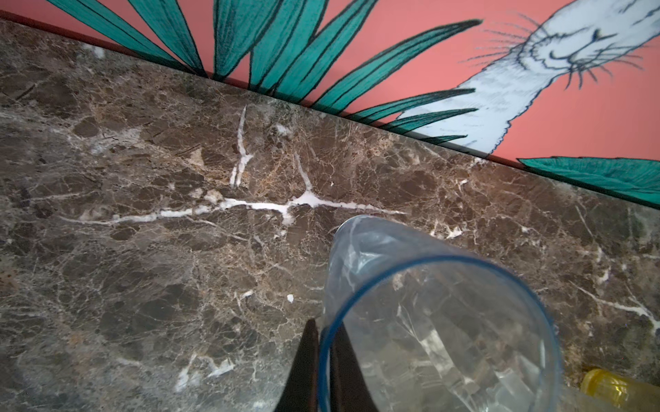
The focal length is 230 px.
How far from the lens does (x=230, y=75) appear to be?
0.747 feet

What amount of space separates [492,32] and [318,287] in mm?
220

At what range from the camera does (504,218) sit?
268mm

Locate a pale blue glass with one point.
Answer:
[432,321]

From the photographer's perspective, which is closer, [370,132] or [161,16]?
[161,16]

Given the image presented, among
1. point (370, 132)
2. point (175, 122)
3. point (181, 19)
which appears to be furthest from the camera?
point (370, 132)

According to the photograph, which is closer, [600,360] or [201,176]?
[201,176]

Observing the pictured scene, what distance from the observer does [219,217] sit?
203 millimetres

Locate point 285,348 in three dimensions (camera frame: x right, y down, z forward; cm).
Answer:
(-3.3, 12.1, 20.1)

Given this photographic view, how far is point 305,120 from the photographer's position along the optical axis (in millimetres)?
231

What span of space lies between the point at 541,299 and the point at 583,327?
6.6 cm

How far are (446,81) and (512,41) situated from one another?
46 mm

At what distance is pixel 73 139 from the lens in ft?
0.614

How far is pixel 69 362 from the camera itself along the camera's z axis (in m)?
0.169

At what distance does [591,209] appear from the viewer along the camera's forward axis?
0.980 feet

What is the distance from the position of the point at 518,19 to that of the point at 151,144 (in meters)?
0.278

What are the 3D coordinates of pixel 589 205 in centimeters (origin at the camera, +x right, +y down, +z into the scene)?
(34.2, 0.8, 29.9)

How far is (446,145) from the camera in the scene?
28.6 centimetres
